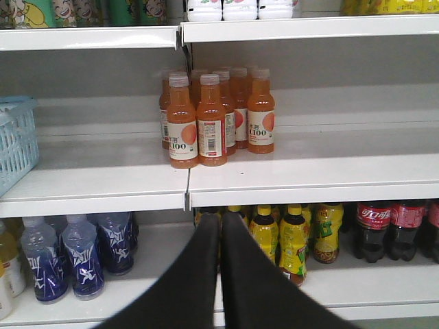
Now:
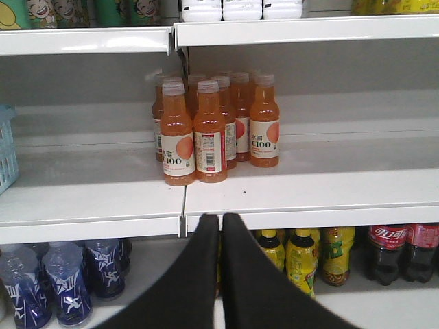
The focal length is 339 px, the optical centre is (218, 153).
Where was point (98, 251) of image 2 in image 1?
[110, 229]
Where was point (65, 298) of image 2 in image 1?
[81, 270]
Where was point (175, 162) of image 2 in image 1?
[180, 147]
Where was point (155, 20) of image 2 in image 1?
[162, 20]
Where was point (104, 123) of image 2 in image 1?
[115, 114]
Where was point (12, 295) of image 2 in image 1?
[33, 267]
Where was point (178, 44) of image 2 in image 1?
[184, 41]
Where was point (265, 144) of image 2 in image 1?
[261, 133]
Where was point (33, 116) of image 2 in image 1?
[50, 108]
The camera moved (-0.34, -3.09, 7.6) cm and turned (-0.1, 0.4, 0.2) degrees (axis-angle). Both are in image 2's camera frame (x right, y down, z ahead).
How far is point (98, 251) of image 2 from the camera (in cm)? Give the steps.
In image 1: (110, 229)
Lens distortion: small
With the camera's turn undone = (110, 229) rotated by (0.1, -0.4, -0.2) degrees = (108, 229)
Disparity in y = 229 - 251 = -22 px
Pixels from centre = 229 - 153 = 76 px
Depth = (focal length · move down - pixels from centre · move ahead) / disparity = (339 · (-3.09) - 76 · 7.6) / (-22) = (-1047.51 - 577.6) / (-22) = -1625.11 / (-22) = 73.9 cm
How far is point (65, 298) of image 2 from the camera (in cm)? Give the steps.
In image 1: (81, 270)
Lens distortion: small
With the camera's turn undone = (81, 270) rotated by (0.1, -0.4, -0.2) degrees = (79, 270)
Disparity in y = 270 - 298 = -28 px
Pixels from centre = 270 - 153 = 117 px
Depth = (focal length · move down - pixels from centre · move ahead) / disparity = (339 · (-3.09) - 117 · 7.6) / (-28) = (-1047.51 - 889.2) / (-28) = -1936.71 / (-28) = 69.2 cm
